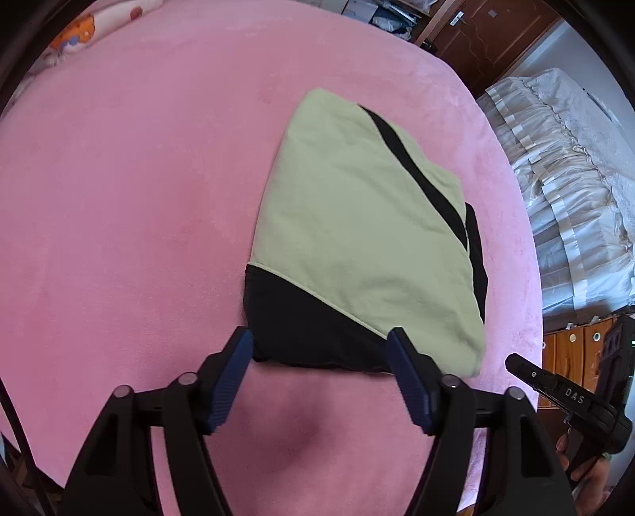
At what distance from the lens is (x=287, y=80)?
32.7 centimetres

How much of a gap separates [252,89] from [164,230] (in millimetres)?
263

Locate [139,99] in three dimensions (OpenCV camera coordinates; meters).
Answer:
(-0.276, -0.263, 0.233)

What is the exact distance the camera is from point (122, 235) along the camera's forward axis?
18.3cm

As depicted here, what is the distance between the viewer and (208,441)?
0.509ft

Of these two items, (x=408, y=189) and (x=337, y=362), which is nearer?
(x=337, y=362)

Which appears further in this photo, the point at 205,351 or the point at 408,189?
the point at 408,189

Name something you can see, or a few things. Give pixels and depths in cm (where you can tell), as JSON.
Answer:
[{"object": "brown wooden door", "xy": [488, 35]}, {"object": "bed", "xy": [118, 198], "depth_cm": 19.0}]

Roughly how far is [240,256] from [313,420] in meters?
0.163

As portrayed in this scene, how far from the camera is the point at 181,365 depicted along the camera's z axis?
171mm

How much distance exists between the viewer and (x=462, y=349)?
0.689ft

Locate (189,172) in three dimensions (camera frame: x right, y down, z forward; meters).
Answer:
(-0.137, -0.103, 0.223)

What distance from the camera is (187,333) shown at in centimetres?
18.1

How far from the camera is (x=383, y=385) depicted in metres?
0.218

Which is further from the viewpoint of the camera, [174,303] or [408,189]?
[408,189]

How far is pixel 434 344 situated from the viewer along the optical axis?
199 millimetres

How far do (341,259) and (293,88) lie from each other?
32.3 cm

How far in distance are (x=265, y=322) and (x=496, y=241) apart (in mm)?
408
